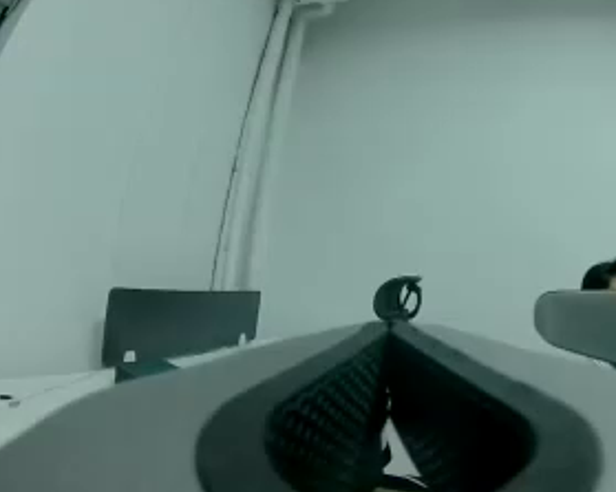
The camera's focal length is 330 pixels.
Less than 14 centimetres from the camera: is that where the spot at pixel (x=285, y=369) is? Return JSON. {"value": true}
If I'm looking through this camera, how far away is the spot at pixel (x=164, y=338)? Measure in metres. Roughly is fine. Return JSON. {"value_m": 1.21}
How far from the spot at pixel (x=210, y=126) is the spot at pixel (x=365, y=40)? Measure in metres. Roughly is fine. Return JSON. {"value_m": 1.19}
